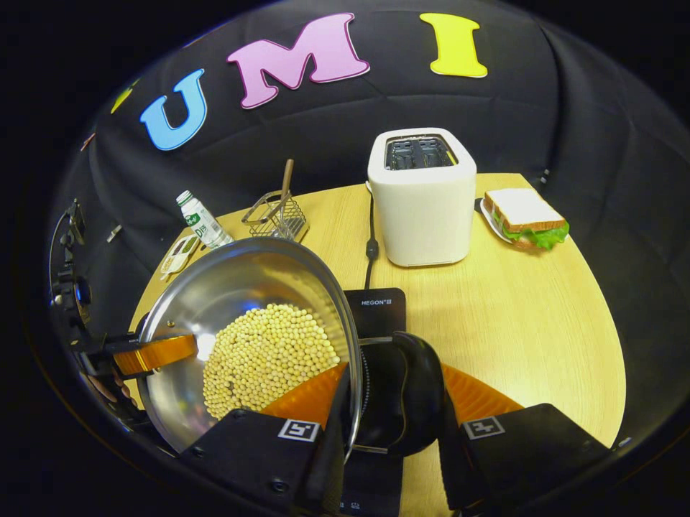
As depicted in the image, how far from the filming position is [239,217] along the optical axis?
0.673 meters

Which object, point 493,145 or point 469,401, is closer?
point 469,401

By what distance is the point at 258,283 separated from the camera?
0.258 metres

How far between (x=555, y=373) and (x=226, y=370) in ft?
1.237

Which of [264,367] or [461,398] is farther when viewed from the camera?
[264,367]

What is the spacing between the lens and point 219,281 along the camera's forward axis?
256 mm

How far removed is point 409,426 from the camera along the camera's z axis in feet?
0.260

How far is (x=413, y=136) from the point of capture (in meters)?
0.334

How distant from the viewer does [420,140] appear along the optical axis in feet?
1.056

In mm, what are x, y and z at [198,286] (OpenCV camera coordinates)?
(-186, 36, 247)

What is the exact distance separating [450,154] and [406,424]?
12.66 inches

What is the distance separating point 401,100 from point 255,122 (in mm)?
435

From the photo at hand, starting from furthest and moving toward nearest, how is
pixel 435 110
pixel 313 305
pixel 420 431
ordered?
pixel 435 110 → pixel 313 305 → pixel 420 431

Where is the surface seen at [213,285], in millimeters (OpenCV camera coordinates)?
(-166, 36, 255)

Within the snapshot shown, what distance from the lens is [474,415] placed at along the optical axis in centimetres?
6.3

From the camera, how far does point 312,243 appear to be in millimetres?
455

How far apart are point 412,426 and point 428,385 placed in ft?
0.088

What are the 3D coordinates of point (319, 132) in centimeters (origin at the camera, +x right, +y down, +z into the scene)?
(-9.3, -42.0, 59.2)

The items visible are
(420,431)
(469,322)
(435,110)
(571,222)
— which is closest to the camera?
(420,431)

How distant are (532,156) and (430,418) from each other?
0.904 meters

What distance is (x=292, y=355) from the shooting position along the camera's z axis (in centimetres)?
19.9

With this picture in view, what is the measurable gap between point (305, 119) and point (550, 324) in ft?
2.528

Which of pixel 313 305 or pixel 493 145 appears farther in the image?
pixel 493 145
